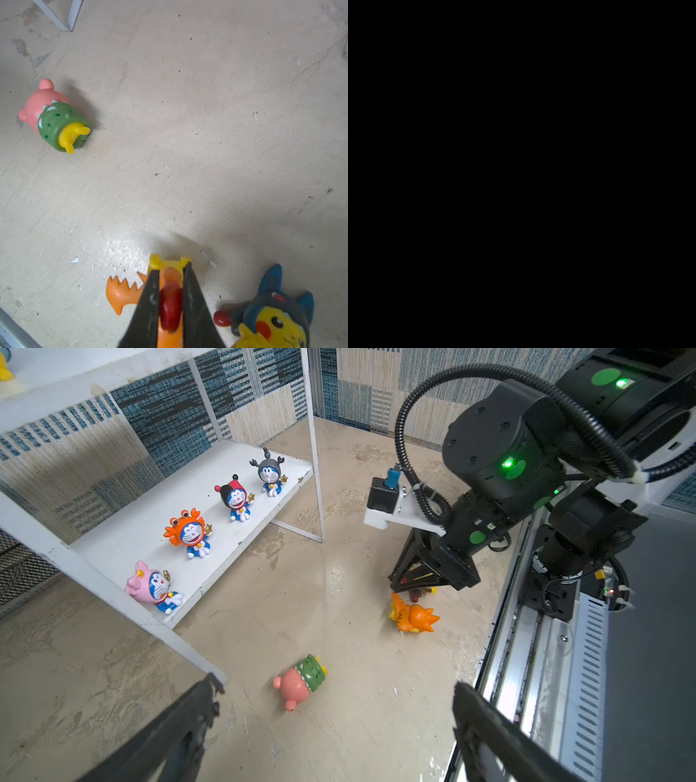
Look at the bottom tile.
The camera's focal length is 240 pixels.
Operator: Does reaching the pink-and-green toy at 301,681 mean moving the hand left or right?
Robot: left
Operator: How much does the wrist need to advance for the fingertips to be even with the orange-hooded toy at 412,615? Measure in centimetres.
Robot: 22.1 cm
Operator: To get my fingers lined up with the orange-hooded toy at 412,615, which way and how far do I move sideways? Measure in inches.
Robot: right: 4.7 in
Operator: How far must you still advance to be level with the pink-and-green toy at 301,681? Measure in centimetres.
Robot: 15.3 cm
